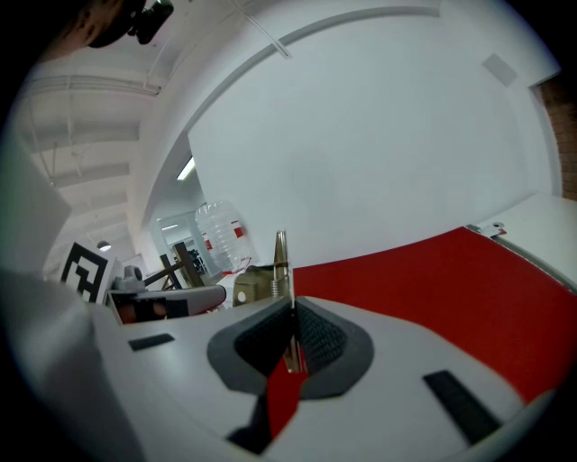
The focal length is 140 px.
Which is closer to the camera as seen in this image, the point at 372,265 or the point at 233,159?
the point at 372,265

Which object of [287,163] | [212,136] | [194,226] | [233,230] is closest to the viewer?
[287,163]

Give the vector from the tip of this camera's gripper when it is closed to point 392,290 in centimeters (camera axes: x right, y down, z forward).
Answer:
(34.9, 15.2, 26.5)

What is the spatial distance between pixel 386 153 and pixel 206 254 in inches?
191.88

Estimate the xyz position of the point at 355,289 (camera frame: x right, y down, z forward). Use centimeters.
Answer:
(24.5, 22.8, 46.1)

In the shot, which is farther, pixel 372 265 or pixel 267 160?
pixel 267 160

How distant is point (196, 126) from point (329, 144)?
45.11 inches

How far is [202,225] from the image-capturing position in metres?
0.716

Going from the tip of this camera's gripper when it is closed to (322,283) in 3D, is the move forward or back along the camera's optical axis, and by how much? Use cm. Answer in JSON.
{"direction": "forward", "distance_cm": 47.5}

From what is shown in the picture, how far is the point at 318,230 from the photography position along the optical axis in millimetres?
717

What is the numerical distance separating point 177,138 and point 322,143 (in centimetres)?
137.0

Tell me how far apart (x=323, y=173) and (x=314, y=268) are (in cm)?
50.9

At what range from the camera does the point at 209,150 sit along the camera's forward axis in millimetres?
873

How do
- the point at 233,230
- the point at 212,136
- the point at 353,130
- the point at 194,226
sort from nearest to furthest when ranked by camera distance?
1. the point at 353,130
2. the point at 233,230
3. the point at 212,136
4. the point at 194,226

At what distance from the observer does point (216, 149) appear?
84.3 cm

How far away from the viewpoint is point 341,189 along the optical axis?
61.9 centimetres

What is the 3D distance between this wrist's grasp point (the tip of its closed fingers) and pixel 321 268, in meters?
0.655

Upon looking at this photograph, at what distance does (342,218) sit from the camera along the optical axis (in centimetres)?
65.3

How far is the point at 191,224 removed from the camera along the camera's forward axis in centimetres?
387.1

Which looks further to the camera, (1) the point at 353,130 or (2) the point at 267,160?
(2) the point at 267,160

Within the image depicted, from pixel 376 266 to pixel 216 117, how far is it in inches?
54.69

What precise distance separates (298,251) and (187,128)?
145.0cm

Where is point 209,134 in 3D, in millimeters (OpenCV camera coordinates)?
(-630, -731, 839)

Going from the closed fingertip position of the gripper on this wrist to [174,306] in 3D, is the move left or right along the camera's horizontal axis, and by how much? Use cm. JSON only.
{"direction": "left", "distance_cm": 10.9}

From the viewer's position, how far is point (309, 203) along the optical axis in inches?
27.45

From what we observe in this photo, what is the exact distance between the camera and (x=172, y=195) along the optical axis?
3.393 m

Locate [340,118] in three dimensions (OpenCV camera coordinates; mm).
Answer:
(237, -528, 524)
